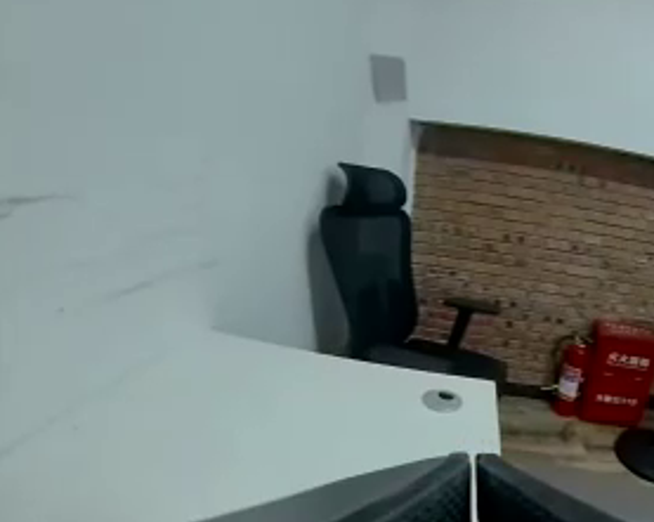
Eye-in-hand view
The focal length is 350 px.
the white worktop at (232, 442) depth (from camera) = 45.0 cm
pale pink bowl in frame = No
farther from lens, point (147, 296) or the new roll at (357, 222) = Can't see any new roll
